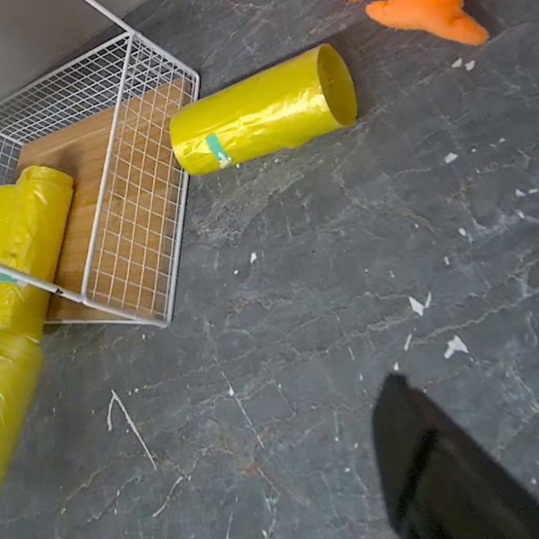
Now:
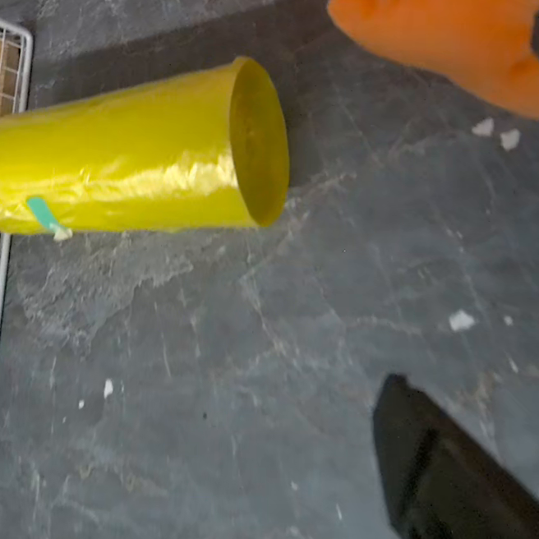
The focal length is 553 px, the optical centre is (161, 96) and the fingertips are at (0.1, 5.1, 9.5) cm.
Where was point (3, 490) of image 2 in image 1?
[184, 340]
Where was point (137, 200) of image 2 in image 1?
[273, 122]
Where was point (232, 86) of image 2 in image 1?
[319, 52]
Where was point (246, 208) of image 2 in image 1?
[335, 119]
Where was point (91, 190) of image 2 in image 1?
[245, 123]
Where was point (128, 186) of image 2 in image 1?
[268, 114]
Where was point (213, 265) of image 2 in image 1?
[316, 170]
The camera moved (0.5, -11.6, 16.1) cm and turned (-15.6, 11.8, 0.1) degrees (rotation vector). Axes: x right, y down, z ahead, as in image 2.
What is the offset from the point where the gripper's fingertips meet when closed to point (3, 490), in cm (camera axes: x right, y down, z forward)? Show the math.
In image 1: (184, 340)
Lens distortion: small
Corrected for the turn = (184, 340) rotated by (15.6, -11.8, -0.1) degrees = (71, 177)
Shift in y = 177 - 490 = -313 px
Pixels from centre = 177 - 96 = 81 px
Depth = (focal length · move down - pixels from centre · move ahead) / shift = (553 · (-11.6) - 81 · 16.1) / (-313) = (-6414.8 - 1304.1) / (-313) = -7718.9 / (-313) = 24.7 cm
Right of the camera ≈ -7.0 cm
Down from the camera ≈ 16.4 cm
Offset = (right, down, depth) - fingertips = (-7.0, 16.4, 24.7) - (0.1, 5.1, 9.5) = (-7.1, 11.3, 15.2) cm
Would the fingertips close on that exact spot? no
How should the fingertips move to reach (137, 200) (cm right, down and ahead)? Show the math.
In image 1: (273, 122)
Lens distortion: small
Corrected for the turn = (273, 122) rotated by (15.6, -11.8, -0.1) degrees = (158, -30)
Shift in y = -30 - 200 = -230 px
Pixels from centre = -30 - 96 = -126 px
Depth = (focal length · move down - pixels from centre · move ahead) / shift = (553 · (-11.6) - (-126) · 16.1) / (-230) = (-6414.8 - (-2028.6)) / (-230) = -4386.2 / (-230) = 19.1 cm
Right of the camera ≈ -0.8 cm
Down from the camera ≈ 3.3 cm
Offset = (right, down, depth) - fingertips = (-0.8, 3.3, 19.1) - (0.1, 5.1, 9.5) = (-0.9, -1.8, 9.6) cm
Would the fingertips close on that exact spot? no
